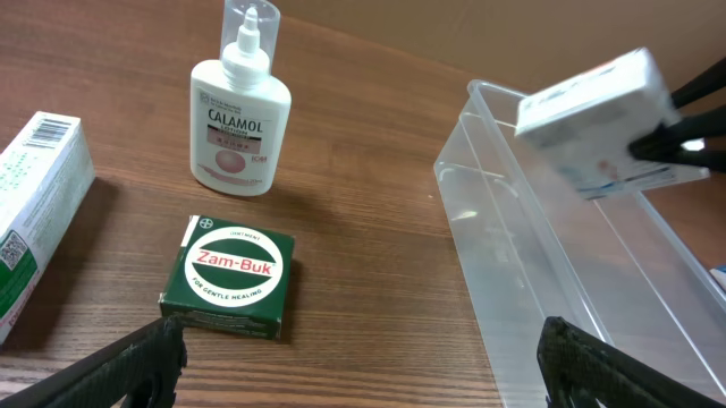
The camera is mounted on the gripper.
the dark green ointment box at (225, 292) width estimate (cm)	6
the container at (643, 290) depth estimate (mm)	274
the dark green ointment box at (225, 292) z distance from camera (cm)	21
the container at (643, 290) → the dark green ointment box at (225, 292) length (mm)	297
